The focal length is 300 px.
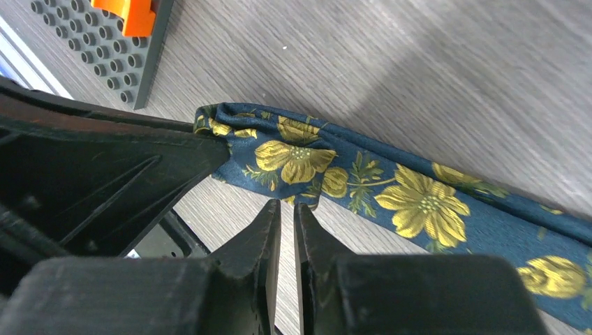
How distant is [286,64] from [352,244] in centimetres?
11.3

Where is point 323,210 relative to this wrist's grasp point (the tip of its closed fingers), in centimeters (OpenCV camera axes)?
(2.2, 0.6, 3.8)

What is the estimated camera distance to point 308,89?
0.537 feet

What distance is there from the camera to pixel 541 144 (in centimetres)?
12.2

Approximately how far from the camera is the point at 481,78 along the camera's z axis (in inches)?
4.87

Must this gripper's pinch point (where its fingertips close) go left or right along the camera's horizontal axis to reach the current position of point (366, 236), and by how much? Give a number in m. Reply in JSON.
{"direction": "right", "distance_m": 0.047}

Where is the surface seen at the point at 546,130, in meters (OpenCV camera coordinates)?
(0.102, -0.016, 0.119)

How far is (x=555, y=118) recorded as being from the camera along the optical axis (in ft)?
0.382

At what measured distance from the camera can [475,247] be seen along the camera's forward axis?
0.138 m

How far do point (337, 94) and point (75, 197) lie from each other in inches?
4.92

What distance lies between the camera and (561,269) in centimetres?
12.6

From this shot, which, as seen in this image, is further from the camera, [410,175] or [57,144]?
[410,175]

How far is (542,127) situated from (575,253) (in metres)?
0.054

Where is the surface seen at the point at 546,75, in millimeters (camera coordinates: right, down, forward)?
(96, -37, 113)

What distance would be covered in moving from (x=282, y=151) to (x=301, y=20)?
0.067 meters

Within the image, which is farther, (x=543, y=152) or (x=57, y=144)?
(x=543, y=152)

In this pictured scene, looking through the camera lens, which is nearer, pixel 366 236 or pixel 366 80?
pixel 366 80

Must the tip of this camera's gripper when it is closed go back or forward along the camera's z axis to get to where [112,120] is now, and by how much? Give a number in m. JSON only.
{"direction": "back", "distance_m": 0.024}

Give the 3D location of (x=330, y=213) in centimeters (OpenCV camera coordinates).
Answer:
(2.3, 2.6, 18.5)

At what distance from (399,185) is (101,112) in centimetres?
13.6

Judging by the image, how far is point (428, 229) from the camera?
0.473ft

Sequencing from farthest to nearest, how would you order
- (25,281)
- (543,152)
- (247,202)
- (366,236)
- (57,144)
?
(247,202), (366,236), (543,152), (57,144), (25,281)

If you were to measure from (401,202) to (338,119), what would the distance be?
0.053m

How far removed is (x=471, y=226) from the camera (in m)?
0.135

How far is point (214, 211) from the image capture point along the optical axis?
24.2cm

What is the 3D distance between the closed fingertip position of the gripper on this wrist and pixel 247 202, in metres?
0.077

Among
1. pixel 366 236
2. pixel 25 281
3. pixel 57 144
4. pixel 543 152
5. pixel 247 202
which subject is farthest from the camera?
pixel 247 202
